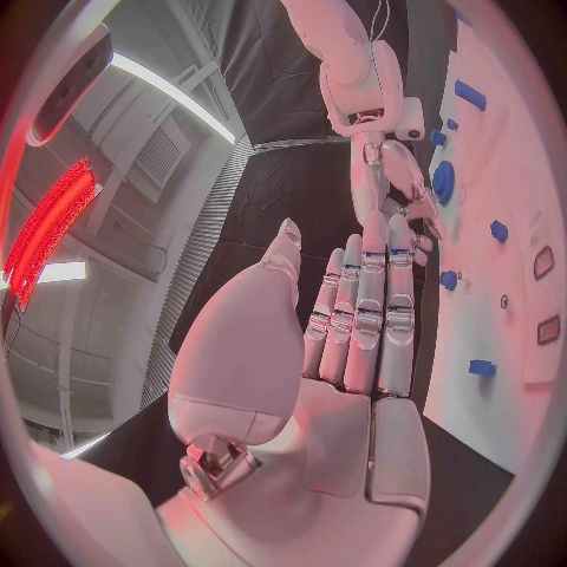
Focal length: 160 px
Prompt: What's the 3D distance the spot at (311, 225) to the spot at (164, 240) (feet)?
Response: The estimated distance from the spot at (164, 240) to the spot at (311, 225) is 5 feet.

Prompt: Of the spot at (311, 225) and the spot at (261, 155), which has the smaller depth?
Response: Looking at the spot at (311, 225) and the spot at (261, 155), what sits nearer the lens is the spot at (311, 225).

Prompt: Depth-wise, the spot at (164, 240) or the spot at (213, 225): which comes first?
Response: Of the spot at (164, 240) and the spot at (213, 225), the one in front from the camera's view is the spot at (213, 225).

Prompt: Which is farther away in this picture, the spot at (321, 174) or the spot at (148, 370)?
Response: Looking at the spot at (321, 174) and the spot at (148, 370), the one further back is the spot at (148, 370).

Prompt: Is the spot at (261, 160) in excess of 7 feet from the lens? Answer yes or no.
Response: No

